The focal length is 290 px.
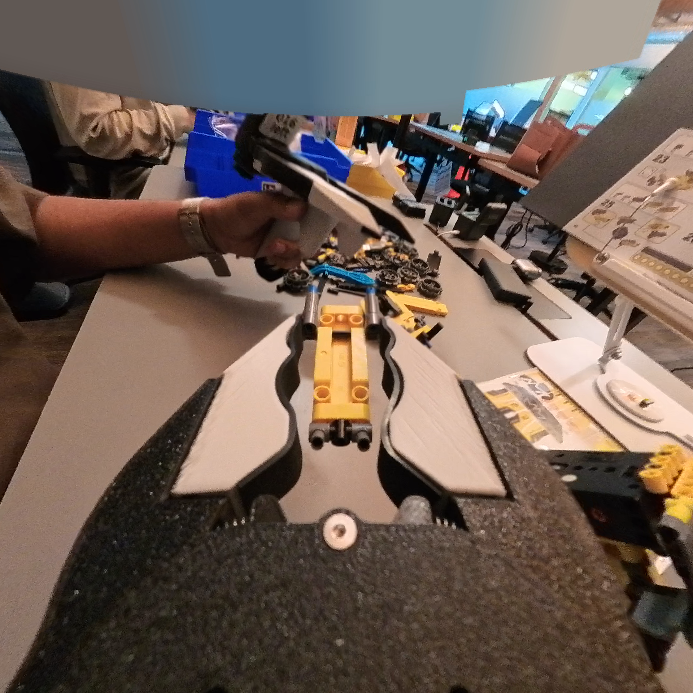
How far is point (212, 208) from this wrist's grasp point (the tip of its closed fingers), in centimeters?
23.3

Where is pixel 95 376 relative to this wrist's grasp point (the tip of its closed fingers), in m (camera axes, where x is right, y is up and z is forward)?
(-0.203, -0.039, 0.082)

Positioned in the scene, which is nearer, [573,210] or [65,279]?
[65,279]

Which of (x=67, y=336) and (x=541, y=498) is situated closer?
(x=541, y=498)

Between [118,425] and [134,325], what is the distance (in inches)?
4.40

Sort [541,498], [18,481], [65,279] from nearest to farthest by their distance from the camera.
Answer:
[541,498]
[18,481]
[65,279]

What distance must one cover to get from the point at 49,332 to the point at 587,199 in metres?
1.52

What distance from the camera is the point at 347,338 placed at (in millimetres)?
146

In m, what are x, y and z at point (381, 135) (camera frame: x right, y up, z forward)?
(0.462, 2.777, 3.820)

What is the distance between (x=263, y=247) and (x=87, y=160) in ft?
2.82

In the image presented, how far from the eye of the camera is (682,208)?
277mm

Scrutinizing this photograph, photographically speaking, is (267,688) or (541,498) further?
(541,498)

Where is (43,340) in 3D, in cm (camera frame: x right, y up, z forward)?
(-103.8, 2.2, 99.6)

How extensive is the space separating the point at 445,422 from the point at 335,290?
0.34 meters

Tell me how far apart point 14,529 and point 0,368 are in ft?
0.40

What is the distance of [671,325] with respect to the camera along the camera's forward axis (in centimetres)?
26.7

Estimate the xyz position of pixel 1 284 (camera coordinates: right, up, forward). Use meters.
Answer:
(-0.337, 0.060, 0.284)

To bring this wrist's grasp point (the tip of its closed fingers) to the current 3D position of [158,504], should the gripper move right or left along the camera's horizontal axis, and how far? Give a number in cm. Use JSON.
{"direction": "left", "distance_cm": 3.9}

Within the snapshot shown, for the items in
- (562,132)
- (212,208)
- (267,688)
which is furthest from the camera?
(562,132)

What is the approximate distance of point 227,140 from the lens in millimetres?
471

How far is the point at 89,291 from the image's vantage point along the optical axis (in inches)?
45.11

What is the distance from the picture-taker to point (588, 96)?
4984 millimetres

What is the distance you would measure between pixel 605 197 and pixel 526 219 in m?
4.16

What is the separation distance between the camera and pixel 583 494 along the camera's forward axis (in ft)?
0.51

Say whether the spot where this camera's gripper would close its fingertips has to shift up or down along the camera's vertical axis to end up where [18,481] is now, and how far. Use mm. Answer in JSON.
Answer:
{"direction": "down", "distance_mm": 95}

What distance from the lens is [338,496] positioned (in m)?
0.21

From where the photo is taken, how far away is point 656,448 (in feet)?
1.03
